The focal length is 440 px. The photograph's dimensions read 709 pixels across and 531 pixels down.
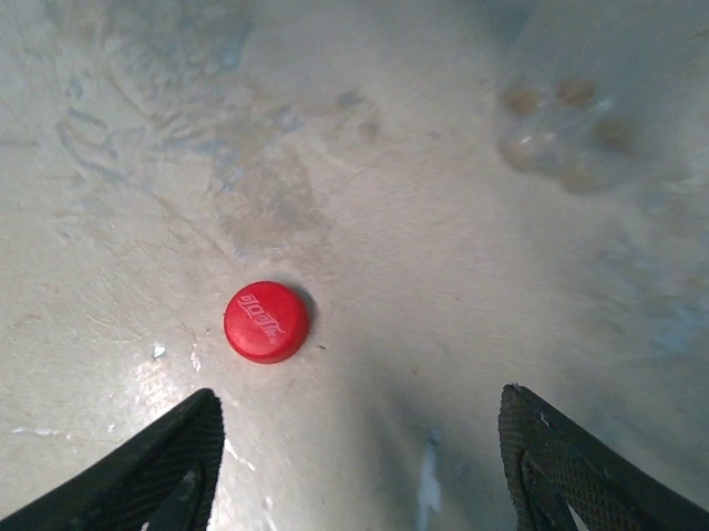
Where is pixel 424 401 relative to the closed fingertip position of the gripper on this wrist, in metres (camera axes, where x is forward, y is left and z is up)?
(0.058, -0.023, -0.016)

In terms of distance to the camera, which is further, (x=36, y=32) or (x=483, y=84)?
(x=36, y=32)

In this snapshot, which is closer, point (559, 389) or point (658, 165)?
point (559, 389)

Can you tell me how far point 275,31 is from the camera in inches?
8.39

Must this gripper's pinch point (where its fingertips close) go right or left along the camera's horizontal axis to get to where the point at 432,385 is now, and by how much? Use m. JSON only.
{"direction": "right", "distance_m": 0.026}

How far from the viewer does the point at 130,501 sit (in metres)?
0.06

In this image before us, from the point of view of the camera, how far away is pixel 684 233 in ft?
0.55

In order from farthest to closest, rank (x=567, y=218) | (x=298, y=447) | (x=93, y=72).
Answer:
(x=93, y=72) > (x=567, y=218) > (x=298, y=447)

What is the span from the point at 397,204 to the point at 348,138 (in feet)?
0.12

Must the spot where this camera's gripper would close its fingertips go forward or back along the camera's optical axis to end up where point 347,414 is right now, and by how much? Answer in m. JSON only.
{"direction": "forward", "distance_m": 0.058}

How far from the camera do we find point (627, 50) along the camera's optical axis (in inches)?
7.69

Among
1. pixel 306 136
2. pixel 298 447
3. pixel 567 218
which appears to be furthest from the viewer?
pixel 306 136

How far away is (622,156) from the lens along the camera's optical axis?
17.9cm

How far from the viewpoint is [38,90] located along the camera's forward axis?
0.21 m

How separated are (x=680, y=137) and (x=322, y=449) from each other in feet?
0.63

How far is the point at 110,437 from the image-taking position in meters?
0.16

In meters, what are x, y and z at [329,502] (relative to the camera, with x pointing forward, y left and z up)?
(0.145, 0.008, -0.081)

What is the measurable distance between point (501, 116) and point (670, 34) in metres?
0.09

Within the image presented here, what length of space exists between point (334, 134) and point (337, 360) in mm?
98

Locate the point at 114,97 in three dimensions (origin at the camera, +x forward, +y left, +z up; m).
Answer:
(0.207, 0.115, 0.080)

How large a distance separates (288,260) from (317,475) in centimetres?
7.9

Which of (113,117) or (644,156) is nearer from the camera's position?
(644,156)

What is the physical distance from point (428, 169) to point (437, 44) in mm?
68

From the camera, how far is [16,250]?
0.604ft

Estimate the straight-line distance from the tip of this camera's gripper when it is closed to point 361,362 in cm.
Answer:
6.4

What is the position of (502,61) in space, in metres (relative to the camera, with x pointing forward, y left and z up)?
(0.198, -0.068, 0.093)

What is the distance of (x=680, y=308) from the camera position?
0.16m
